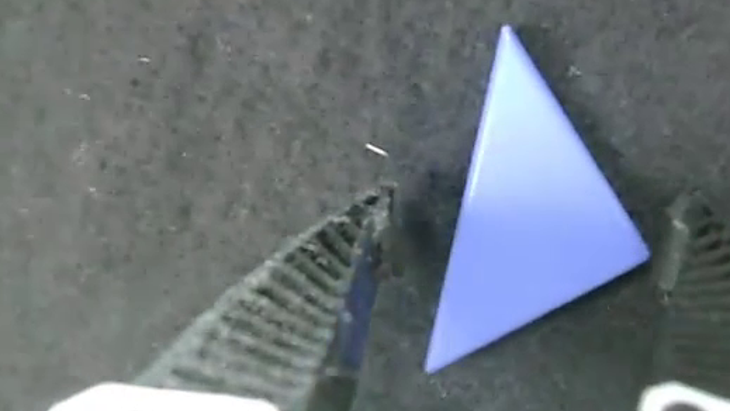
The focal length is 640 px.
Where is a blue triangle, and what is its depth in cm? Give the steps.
Location: (545, 232)
Opposite edges: (462, 198), (641, 239)
Size in the image = √((641 - 462)² + (239 - 198)²) = 184 px
Physical size ≈ 3.5 cm
Depth = focal length × physical size / size in the image = 640 × 3.5 / 184 = 12.2 cm
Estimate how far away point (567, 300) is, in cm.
12.5
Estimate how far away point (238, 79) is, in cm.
14.1
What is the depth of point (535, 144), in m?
0.122
